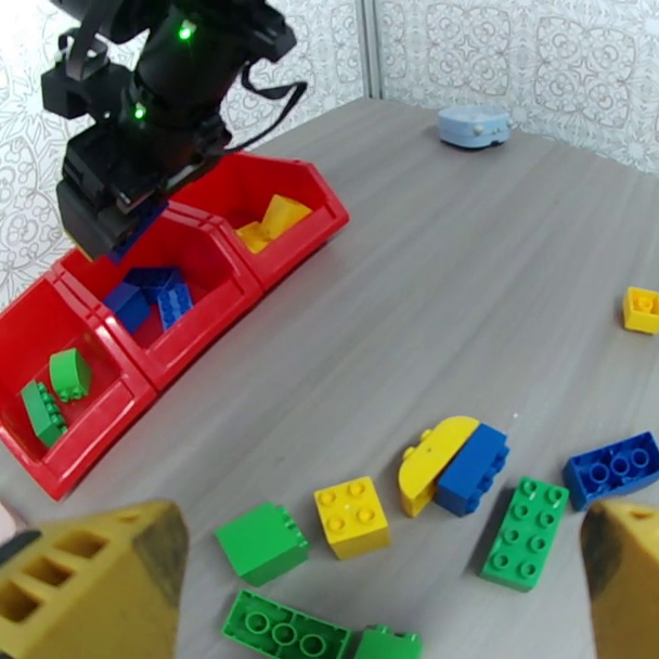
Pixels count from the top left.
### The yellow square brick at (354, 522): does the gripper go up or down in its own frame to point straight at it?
down

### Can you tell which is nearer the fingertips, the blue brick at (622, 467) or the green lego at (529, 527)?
the green lego

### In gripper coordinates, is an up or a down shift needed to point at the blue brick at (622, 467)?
down

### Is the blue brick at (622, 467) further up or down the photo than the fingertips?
up

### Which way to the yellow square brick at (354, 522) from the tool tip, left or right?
left

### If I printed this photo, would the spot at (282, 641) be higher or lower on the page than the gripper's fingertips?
lower

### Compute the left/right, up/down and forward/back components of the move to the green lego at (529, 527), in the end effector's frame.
right: 8.4 cm, down: 12.1 cm, forward: 8.3 cm

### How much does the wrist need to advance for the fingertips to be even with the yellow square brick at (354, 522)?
8.5 cm

